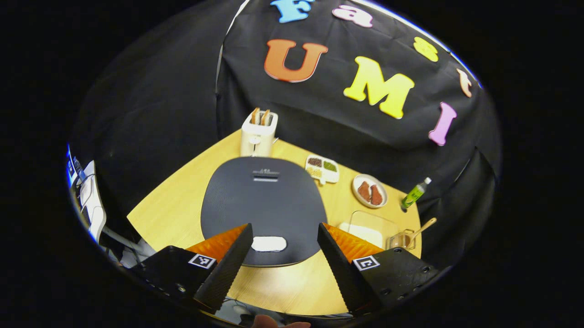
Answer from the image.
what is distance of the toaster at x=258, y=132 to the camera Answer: 487 mm
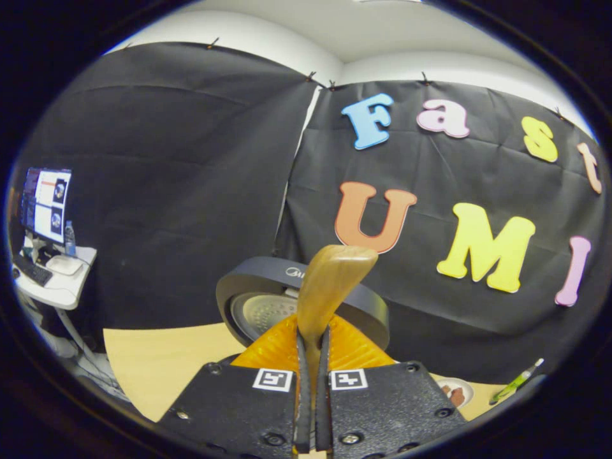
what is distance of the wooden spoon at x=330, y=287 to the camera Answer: 99 mm
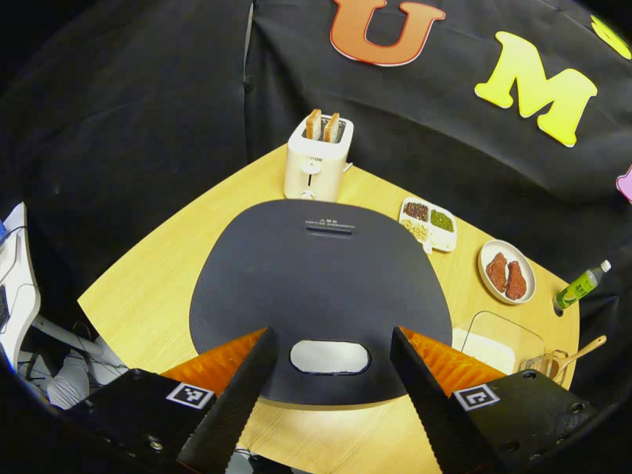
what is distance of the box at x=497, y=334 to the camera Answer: 341 mm
